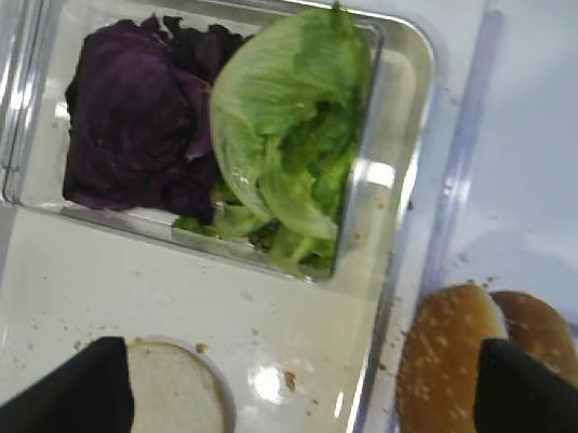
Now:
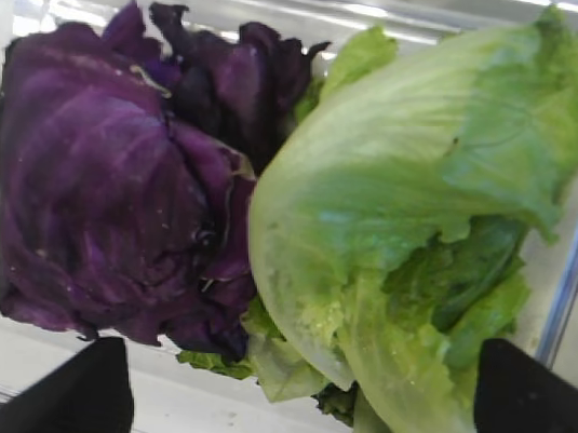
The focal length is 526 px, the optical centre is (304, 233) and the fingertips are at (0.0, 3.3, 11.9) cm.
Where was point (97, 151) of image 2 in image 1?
[134, 82]
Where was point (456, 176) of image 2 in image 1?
[301, 75]
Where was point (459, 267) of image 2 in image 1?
[320, 142]
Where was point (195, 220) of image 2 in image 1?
[182, 114]
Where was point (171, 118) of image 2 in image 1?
[171, 63]
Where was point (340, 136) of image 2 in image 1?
[249, 58]
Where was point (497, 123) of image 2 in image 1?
[319, 54]
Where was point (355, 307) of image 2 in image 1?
[266, 163]
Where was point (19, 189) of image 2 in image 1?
[92, 105]
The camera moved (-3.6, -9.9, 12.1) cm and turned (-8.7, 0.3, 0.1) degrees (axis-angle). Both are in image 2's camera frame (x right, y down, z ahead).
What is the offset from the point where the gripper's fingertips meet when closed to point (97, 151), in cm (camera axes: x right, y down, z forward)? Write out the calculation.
Match in image 1: (134, 82)
Lens distortion: small
Corrected for the turn = (134, 82) rotated by (8.7, -0.3, -0.1) degrees = (121, -9)
Shift in y = -9 - 151 = -160 px
Pixels from centre = -9 - 233 = -242 px
Depth = (focal length * move down - pixels from centre * move ahead) / shift = (526 * (-9.9) - (-242) * 12.1) / (-160) = (-5207.4 - (-2928.2)) / (-160) = -2279.2 / (-160) = 14.2 cm
Right of the camera = (x - centre x) * depth / focal length = (97 - 304) * 14.2 / 526 = -5.6 cm
Down from the camera = (y - centre y) * depth / focal length = (151 - 233) * 14.2 / 526 = -2.2 cm
From the fingertips = (right, down, depth) - fingertips = (-5.6, -2.2, 14.2) - (0.0, 3.3, 11.9) = (-5.6, -5.5, 2.3) cm
Would closing now pinch that exact spot? no
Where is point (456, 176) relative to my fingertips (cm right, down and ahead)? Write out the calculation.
Match in image 1: (301, 75)
Lens distortion: small
Corrected for the turn = (301, 75) rotated by (8.7, -0.3, -0.1) degrees = (298, -17)
Shift in y = -17 - 176 = -193 px
Pixels from centre = -17 - 233 = -250 px
Depth = (focal length * move down - pixels from centre * move ahead) / shift = (526 * (-9.9) - (-250) * 12.1) / (-193) = (-5207.4 - (-3025)) / (-193) = -2182.4 / (-193) = 11.3 cm
Right of the camera = (x - centre x) * depth / focal length = (456 - 304) * 11.3 / 526 = 3.3 cm
Down from the camera = (y - centre y) * depth / focal length = (176 - 233) * 11.3 / 526 = -1.2 cm
From the fingertips = (right, down, depth) - fingertips = (3.3, -1.2, 11.3) - (0.0, 3.3, 11.9) = (3.3, -4.5, -0.6) cm
Would closing now pinch that exact spot? no
